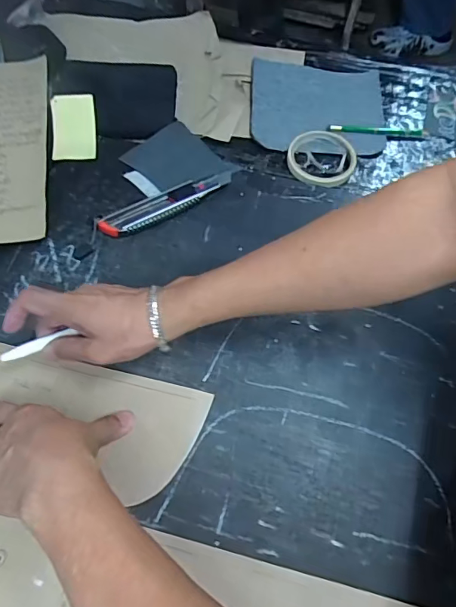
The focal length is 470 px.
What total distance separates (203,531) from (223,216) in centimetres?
33.9

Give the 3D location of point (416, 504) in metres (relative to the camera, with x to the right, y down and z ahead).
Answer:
(0.168, 0.178, 0.416)

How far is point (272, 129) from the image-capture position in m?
0.645

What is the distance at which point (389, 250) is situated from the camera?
1.090 ft

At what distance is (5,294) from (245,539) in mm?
349

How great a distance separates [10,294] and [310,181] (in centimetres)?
37.8

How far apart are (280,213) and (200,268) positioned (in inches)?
4.83

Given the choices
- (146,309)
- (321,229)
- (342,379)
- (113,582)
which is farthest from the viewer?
(342,379)

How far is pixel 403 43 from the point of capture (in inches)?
66.51

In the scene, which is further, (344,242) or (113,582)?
(344,242)

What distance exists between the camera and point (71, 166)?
59.3cm

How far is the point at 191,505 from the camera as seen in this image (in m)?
0.413

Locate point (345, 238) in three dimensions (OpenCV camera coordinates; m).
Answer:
(0.086, -0.048, 0.342)

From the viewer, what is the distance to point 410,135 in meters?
0.658

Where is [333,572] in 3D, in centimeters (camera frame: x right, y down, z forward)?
(8.8, 22.4, 38.9)

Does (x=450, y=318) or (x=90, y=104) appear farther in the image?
(x=90, y=104)

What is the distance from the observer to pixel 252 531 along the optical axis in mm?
404

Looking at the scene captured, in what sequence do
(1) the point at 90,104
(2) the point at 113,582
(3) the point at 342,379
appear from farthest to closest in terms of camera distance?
1. (1) the point at 90,104
2. (3) the point at 342,379
3. (2) the point at 113,582

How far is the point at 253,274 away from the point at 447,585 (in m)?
0.304

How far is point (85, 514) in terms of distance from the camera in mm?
274

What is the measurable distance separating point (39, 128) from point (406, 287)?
454mm

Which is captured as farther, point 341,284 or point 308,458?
point 308,458

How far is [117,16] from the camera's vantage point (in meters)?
0.765
